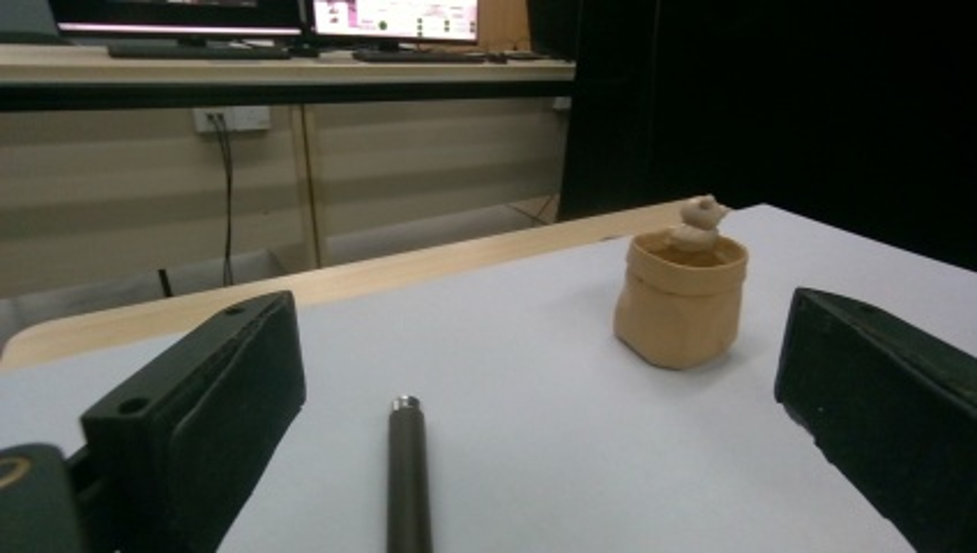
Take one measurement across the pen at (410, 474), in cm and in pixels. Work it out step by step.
Real span ~ 1.7 cm
Opposite edges: (390, 474), (427, 474)
Apparent span = 427 - 390 = 37 px
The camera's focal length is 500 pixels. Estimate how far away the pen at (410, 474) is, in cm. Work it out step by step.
Depth = focal length * real span / apparent span = 500 * 1.7 / 37 = 23.0 cm
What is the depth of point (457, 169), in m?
1.670
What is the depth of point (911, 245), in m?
0.863
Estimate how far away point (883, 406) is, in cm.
6.8
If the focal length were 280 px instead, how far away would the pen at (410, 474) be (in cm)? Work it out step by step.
Depth = focal length * real span / apparent span = 280 * 1.7 / 37 = 12.9 cm
